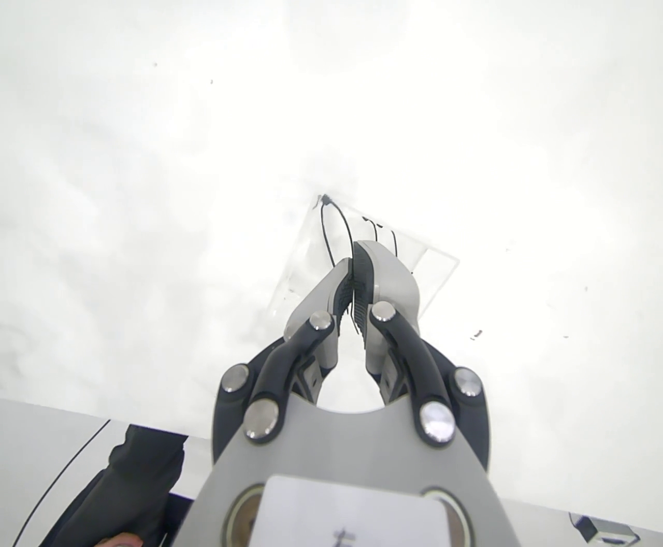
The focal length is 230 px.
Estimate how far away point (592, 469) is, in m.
0.259
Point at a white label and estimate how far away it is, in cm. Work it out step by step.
Position in the image: (300, 512)
Endpoints: (258, 511), (445, 511)
Size in the image = 445 - 258 = 187 px
Real size ≈ 3.5 cm
Depth = focal length * real size / size in the image = 230 * 3.5 / 187 = 4.3 cm
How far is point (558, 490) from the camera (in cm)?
27.2
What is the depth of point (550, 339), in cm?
20.1
